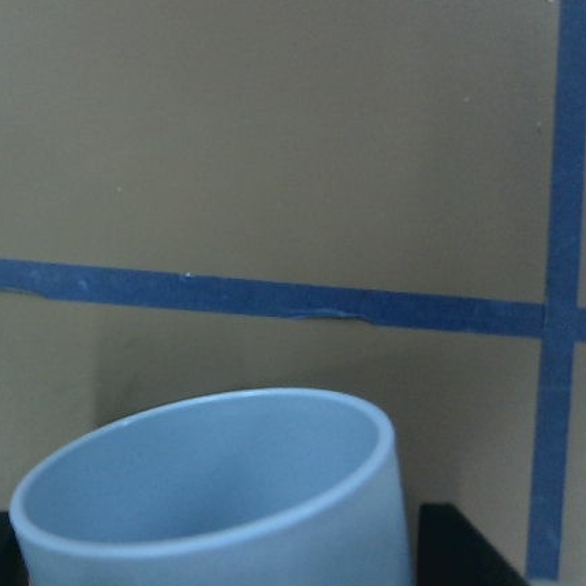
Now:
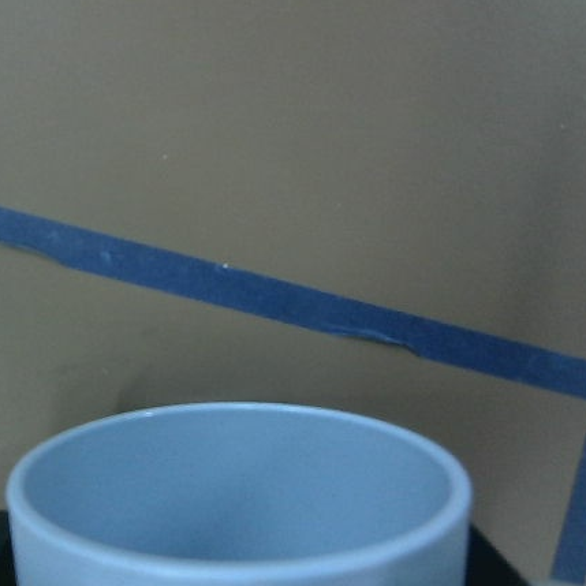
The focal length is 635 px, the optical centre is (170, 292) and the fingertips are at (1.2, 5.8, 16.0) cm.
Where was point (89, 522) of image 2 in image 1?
[98, 522]
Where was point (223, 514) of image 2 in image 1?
[221, 493]
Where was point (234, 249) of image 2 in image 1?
[193, 259]
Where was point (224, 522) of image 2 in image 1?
[224, 498]
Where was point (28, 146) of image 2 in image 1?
out of view
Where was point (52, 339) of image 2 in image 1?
[49, 364]
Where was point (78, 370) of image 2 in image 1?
[76, 388]
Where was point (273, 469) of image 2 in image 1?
[259, 445]
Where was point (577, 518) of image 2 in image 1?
[545, 447]
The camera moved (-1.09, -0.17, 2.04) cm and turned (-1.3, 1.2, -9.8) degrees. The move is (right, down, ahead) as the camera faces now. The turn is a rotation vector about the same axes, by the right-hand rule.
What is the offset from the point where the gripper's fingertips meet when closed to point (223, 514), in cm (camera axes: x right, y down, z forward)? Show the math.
Same point in image 1: (221, 493)
Lens distortion: small
With the camera's turn undone = (221, 493) rotated by (1.3, -1.2, 9.8) degrees = (174, 482)
Shift in x = 174 - 223 = -49 px
Pixels from centre = 174 - 170 = 4 px
Depth = (focal length * move right - pixels from centre * move ahead) / shift = (635 * (-1.09) - 4 * 2.04) / (-49) = (-692.15 - 8.16) / (-49) = -700.31 / (-49) = 14.3 cm
Right of the camera = (x - centre x) * depth / focal length = (223 - 170) * 14.3 / 635 = 1.2 cm
Down from the camera = (y - centre y) * depth / focal length = (514 - 292) * 14.3 / 635 = 5.0 cm
Offset = (right, down, depth) - fingertips = (1.2, 5.0, 14.3) - (1.2, 5.8, 16.0) = (0.0, -0.8, -1.7) cm
Between the fingers? yes
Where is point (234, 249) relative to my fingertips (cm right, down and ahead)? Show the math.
Same point in image 1: (193, 259)
Lens distortion: small
With the camera's turn undone = (193, 259) rotated by (1.3, -1.2, 9.8) degrees = (186, 248)
Shift in x = 186 - 234 = -48 px
Pixels from centre = 186 - 170 = 16 px
Depth = (focal length * move right - pixels from centre * move ahead) / shift = (635 * (-1.09) - 16 * 2.04) / (-48) = (-692.15 - 32.64) / (-48) = -724.79 / (-48) = 15.1 cm
Right of the camera = (x - centre x) * depth / focal length = (234 - 170) * 15.1 / 635 = 1.5 cm
Down from the camera = (y - centre y) * depth / focal length = (249 - 292) * 15.1 / 635 = -1.0 cm
Offset = (right, down, depth) - fingertips = (1.5, -1.0, 15.1) - (1.2, 5.8, 16.0) = (0.3, -6.8, -0.9) cm
Between the fingers? no
